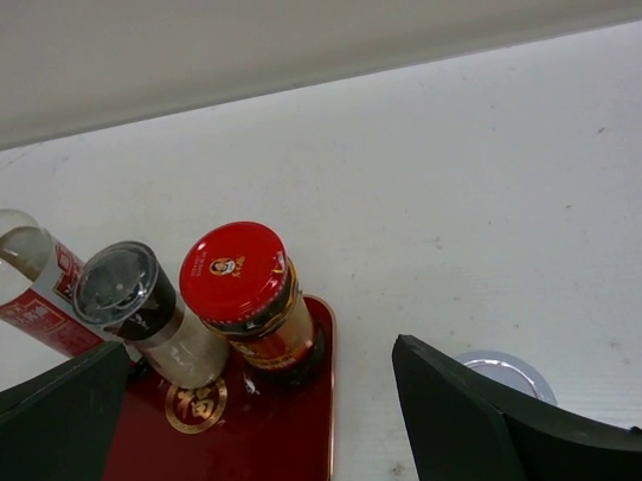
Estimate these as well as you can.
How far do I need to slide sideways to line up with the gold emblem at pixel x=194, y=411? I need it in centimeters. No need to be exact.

left by 6

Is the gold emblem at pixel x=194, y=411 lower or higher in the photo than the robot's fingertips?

lower

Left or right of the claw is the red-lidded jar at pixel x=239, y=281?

left

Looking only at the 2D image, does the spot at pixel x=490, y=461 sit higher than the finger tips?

no

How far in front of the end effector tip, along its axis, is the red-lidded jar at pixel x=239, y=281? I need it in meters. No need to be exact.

0.09

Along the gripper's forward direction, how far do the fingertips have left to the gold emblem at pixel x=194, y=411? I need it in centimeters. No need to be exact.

9

